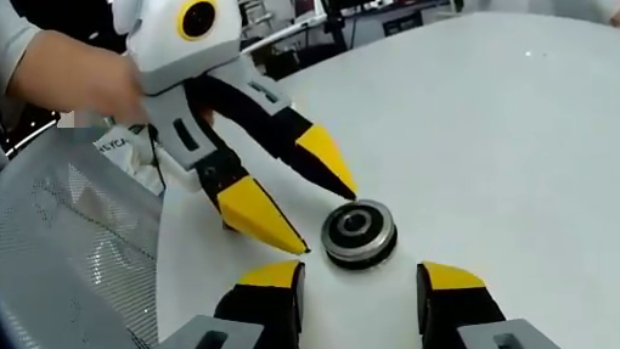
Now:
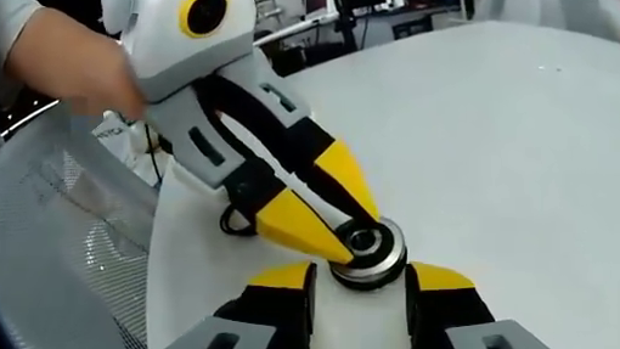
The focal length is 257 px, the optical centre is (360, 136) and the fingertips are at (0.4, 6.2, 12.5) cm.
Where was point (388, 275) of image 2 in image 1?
[379, 253]
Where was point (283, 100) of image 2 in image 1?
[268, 94]
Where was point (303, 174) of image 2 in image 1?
[287, 158]
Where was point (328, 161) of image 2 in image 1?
[309, 141]
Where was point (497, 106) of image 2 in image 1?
[483, 94]
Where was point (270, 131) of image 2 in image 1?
[257, 123]
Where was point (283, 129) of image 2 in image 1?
[268, 117]
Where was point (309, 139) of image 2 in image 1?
[290, 125]
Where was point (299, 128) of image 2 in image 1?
[282, 116]
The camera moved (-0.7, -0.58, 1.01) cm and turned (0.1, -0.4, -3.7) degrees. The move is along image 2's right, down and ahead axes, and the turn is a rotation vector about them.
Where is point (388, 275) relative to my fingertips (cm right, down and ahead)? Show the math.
In image 1: (379, 253)
Lens distortion: too large to triangulate
Depth by eye ≈ 11.1 cm
Right of the camera ≈ 1.4 cm
Down from the camera ≈ 6.7 cm
From the fingertips = (right, down, depth) - fingertips = (1.4, 6.7, 11.1) - (0.4, 6.2, 12.5) = (1.0, 0.5, -1.4) cm
Between the fingers? yes
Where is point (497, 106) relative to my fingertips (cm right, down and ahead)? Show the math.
In image 1: (483, 94)
Lens distortion: too large to triangulate
Depth by eye ≈ 26.2 cm
Right of the camera ≈ 15.6 cm
Down from the camera ≈ -3.4 cm
From the fingertips = (right, down, depth) - fingertips = (15.6, -3.4, 26.2) - (0.4, 6.2, 12.5) = (15.2, -9.6, 13.7) cm
Between the fingers? no
